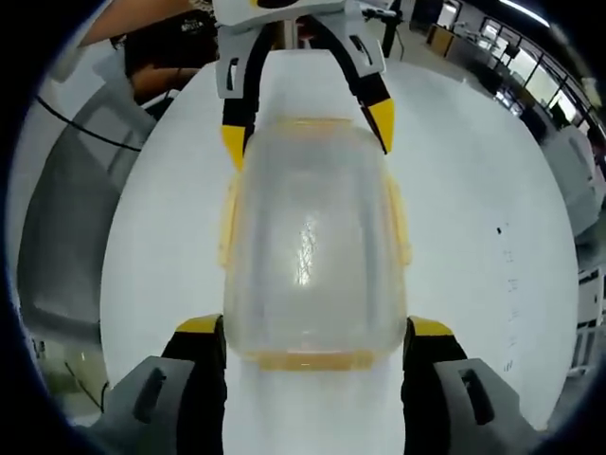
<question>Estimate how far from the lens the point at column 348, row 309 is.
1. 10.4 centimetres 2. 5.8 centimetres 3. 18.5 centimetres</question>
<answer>1. 10.4 centimetres</answer>
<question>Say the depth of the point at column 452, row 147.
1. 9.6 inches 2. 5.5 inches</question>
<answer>1. 9.6 inches</answer>
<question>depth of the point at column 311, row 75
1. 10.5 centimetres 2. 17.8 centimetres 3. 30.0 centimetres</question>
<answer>3. 30.0 centimetres</answer>
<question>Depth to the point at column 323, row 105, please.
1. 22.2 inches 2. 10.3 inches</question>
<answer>2. 10.3 inches</answer>
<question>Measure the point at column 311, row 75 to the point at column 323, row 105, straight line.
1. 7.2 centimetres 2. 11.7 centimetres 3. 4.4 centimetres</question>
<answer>2. 11.7 centimetres</answer>
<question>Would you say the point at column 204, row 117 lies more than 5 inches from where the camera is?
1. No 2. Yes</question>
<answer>2. Yes</answer>
